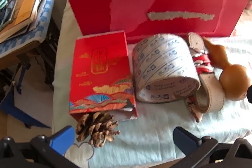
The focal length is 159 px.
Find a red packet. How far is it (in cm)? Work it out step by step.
Location: (101, 73)
Endpoints: (70, 77), (131, 73)
Apparent span = sqrt((131 - 70)^2 + (77 - 73)^2) = 61 px
Actual span: about 7.3 cm
Depth = focal length * actual span / apparent span = 159 * 7.3 / 61 = 19.0 cm
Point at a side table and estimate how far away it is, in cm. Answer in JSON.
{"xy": [3, 48], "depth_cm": 34.4}
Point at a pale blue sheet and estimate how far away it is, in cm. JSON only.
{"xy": [141, 150], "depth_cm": 19.7}
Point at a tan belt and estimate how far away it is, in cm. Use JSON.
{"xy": [208, 92], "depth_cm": 16.8}
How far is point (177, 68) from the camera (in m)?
0.144
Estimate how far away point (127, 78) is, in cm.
17.5
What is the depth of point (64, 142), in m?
0.105
